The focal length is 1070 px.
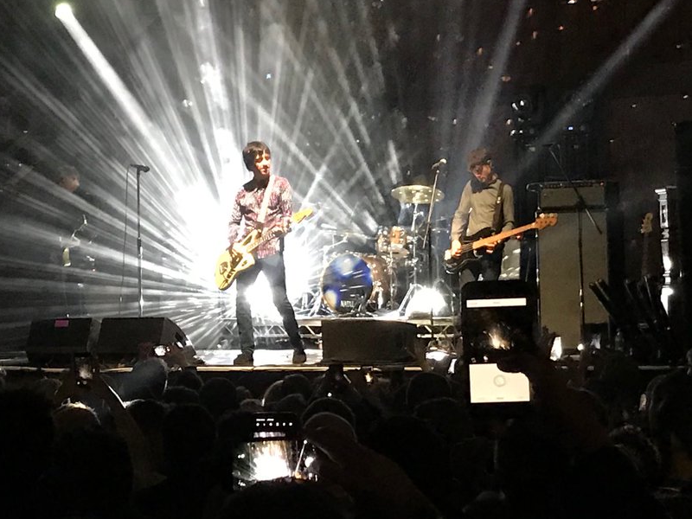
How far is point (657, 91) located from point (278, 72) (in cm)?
589

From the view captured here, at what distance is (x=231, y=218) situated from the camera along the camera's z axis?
32.0 ft

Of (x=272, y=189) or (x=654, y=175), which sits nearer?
(x=272, y=189)

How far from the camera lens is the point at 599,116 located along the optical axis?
15.3 metres

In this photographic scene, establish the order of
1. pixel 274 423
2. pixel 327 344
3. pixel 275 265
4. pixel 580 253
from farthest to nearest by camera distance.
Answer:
pixel 580 253 → pixel 275 265 → pixel 327 344 → pixel 274 423

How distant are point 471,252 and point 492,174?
80 cm

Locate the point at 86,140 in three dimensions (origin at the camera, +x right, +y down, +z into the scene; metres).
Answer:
(-4.04, -1.85, 16.46)

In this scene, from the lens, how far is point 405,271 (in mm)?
14221

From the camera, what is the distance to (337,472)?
1644mm

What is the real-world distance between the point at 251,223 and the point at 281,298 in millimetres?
744

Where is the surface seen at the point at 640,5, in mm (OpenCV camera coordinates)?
(4149, -3582, 15215)

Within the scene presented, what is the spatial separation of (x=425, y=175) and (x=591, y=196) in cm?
512

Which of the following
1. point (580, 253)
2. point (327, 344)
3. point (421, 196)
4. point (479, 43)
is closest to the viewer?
point (327, 344)

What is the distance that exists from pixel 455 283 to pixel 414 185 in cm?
148

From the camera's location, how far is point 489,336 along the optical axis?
2.98 m

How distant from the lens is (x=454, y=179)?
55.4 feet

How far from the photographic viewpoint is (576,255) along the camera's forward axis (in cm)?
1205

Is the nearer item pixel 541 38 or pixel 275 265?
pixel 275 265

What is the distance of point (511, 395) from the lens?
2875 mm

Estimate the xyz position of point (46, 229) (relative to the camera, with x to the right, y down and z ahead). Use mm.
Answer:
(-3882, -383, 13707)

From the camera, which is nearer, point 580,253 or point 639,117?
point 580,253

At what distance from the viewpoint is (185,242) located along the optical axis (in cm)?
1563

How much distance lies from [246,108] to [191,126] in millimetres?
925
